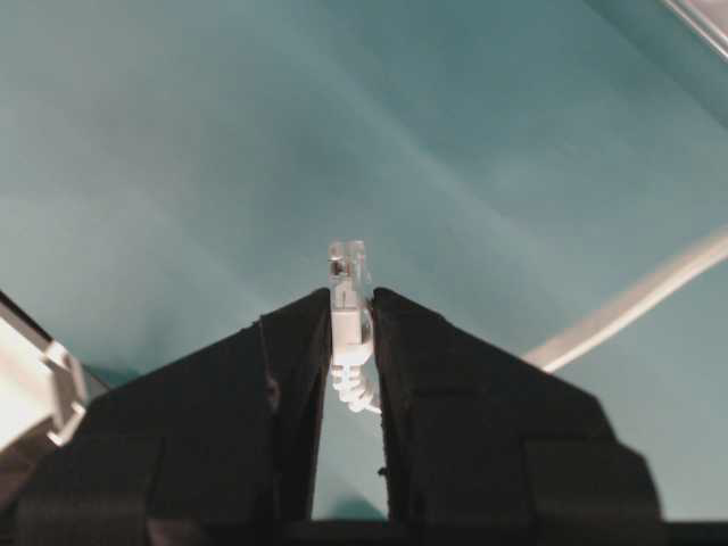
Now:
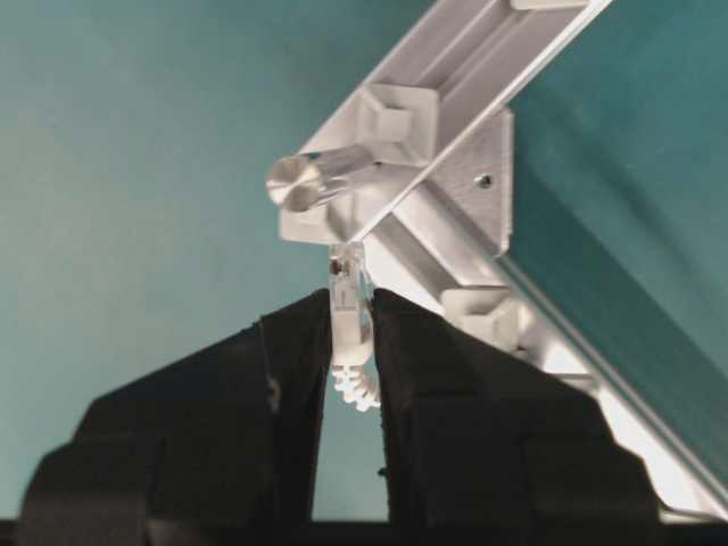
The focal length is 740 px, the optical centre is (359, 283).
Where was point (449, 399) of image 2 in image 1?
on the gripper
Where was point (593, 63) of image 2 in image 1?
out of view
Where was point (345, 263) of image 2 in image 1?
moved
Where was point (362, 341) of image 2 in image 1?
moved
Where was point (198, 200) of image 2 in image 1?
out of view
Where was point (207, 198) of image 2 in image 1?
out of view
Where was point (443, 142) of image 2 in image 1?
out of view
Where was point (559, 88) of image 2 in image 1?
out of view
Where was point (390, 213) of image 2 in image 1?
out of view
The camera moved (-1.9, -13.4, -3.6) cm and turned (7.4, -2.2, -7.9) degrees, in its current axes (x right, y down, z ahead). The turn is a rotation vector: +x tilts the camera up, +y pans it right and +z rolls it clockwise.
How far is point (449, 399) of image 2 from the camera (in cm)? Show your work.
Match in image 1: it moves with the camera, so can't triangulate
Depth: about 8.7 cm
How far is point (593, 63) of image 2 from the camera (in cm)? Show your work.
Match in image 1: out of view, so can't triangulate
Depth: about 21.0 cm
